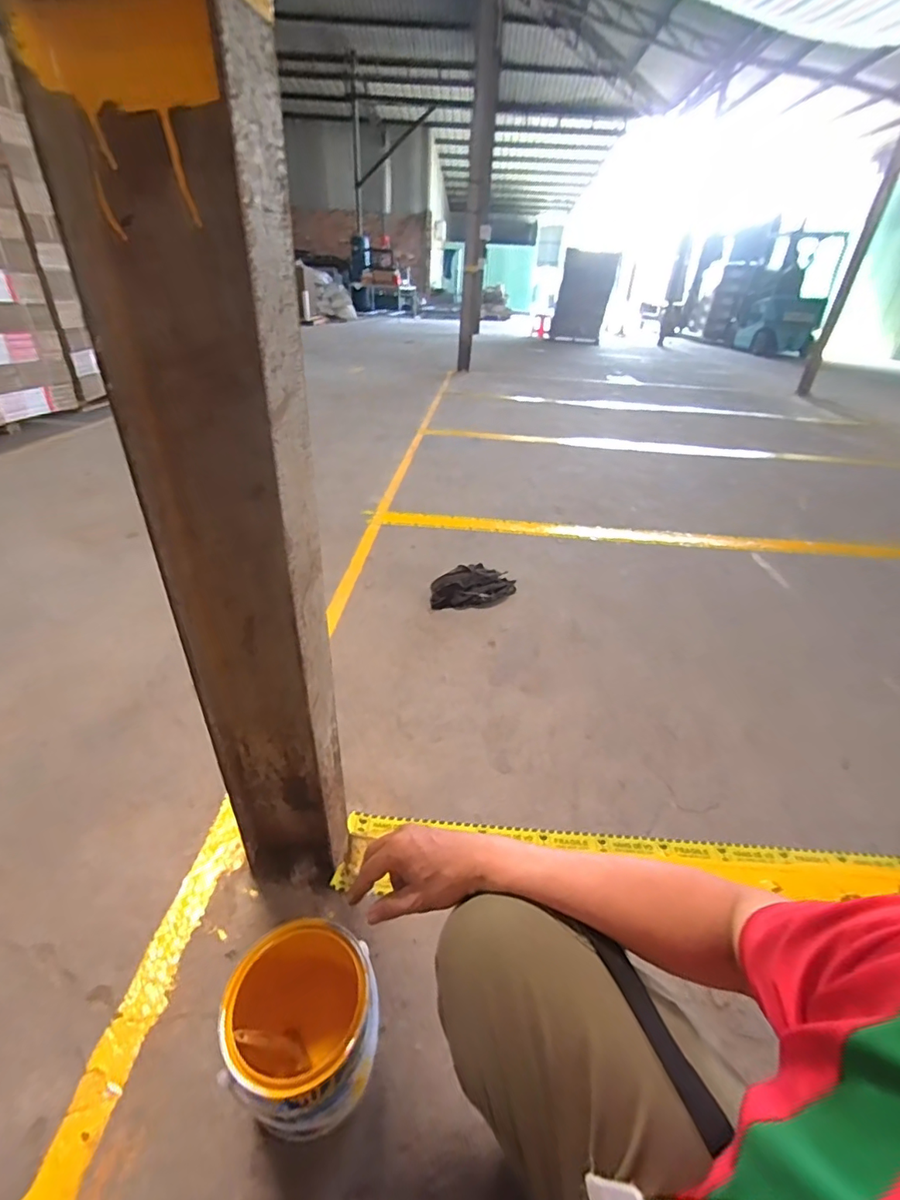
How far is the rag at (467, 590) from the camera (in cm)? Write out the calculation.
Edges: (430, 589), (516, 584)
True size ~ 27.9 cm
Size in pixels = sqrt((516 - 430)**2 + (589 - 584)**2) = 86 px
Focal length ~ 500 px
Distance from the camera = focal length * true size / size in pixels = 500 * 27.9 / 86 = 162.2 cm
